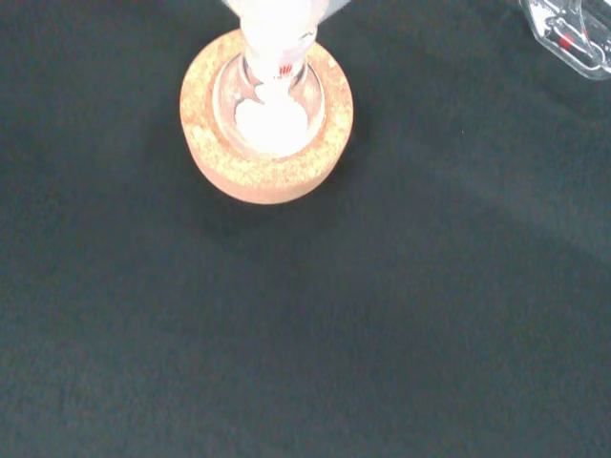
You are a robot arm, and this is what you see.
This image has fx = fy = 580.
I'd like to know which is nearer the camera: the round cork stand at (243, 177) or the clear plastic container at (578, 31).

The round cork stand.

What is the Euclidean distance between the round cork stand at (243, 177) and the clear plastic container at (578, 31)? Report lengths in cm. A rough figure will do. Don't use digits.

Twenty centimetres.

